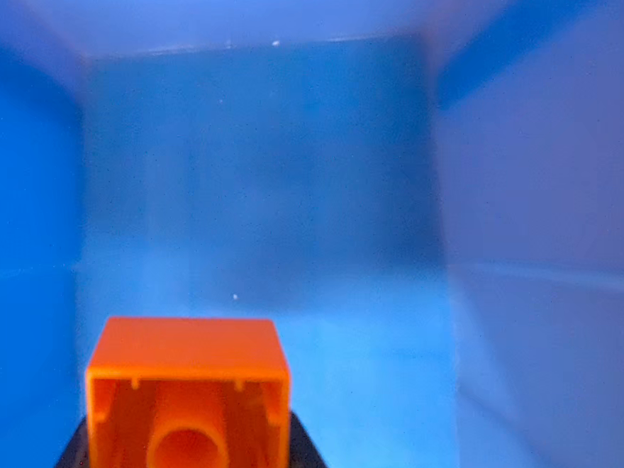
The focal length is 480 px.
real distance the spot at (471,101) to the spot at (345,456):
11 cm
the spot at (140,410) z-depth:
8 cm
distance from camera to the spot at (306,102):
17 cm
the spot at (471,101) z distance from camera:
15 cm
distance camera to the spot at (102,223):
16 cm
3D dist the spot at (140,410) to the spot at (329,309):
10 cm
